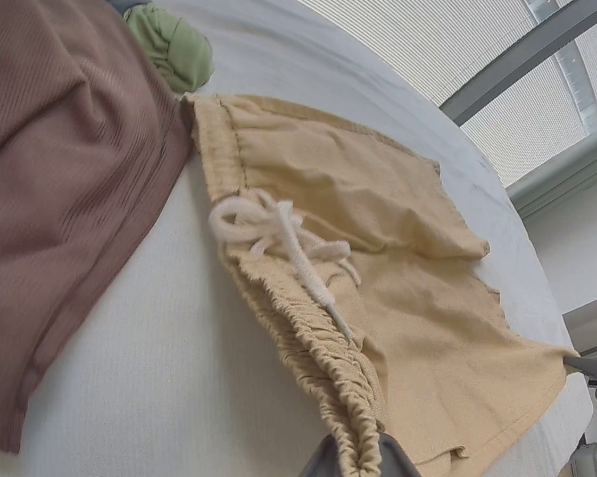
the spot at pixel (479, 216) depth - 0.584 meters
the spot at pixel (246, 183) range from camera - 0.202 meters
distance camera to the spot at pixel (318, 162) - 0.253 meters
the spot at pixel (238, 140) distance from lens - 0.218 meters
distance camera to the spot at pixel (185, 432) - 0.120 meters
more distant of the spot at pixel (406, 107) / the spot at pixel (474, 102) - The spot at pixel (474, 102)
